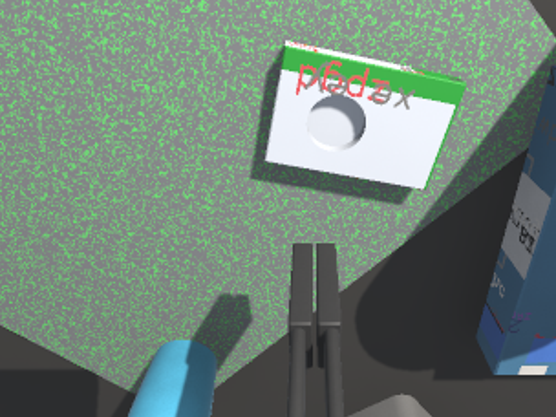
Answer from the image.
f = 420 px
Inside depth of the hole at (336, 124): 5 mm
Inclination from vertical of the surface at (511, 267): 0 degrees
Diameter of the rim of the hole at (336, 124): 21 mm
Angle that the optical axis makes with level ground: 59 degrees
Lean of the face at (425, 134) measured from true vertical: 90 degrees
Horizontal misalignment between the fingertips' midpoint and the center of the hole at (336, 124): 35 mm
